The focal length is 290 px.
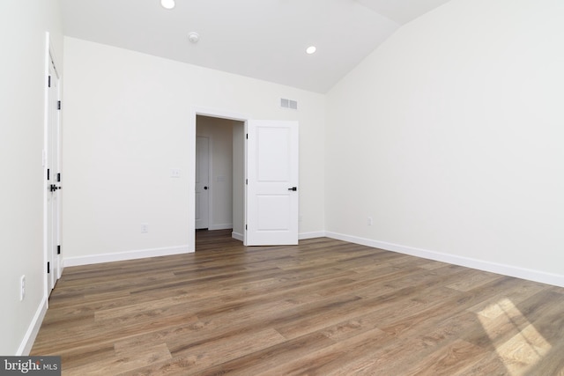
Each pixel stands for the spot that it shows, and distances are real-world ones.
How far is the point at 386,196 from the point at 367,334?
303cm

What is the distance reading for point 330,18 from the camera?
408 centimetres

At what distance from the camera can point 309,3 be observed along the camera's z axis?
12.4 feet

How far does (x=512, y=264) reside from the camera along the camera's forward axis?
3.24 metres

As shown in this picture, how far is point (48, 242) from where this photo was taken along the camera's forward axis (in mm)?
2482

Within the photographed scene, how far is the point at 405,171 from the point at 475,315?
8.22 feet

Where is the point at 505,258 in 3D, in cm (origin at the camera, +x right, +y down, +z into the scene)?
(258, 81, 330)

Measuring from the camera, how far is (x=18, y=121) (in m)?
1.61

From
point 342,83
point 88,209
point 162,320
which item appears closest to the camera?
point 162,320

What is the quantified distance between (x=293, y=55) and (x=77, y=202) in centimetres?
376

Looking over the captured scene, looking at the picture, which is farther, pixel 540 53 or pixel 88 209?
pixel 88 209

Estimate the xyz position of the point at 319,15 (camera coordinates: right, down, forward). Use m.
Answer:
(0.52, -2.42, 4.00)

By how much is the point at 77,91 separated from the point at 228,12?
214 cm

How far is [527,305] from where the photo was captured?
2.41 metres

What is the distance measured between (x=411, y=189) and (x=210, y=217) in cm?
454

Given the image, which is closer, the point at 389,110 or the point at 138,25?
the point at 138,25

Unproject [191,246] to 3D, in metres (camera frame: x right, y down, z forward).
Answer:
(-1.37, 0.88, 4.34)

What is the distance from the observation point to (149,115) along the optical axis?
4.04m

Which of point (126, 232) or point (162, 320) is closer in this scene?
point (162, 320)

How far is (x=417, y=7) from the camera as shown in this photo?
399 centimetres

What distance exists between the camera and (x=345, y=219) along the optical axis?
17.5 ft

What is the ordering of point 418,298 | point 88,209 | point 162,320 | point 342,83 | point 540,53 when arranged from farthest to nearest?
1. point 342,83
2. point 88,209
3. point 540,53
4. point 418,298
5. point 162,320

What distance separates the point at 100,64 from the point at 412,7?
4293 millimetres
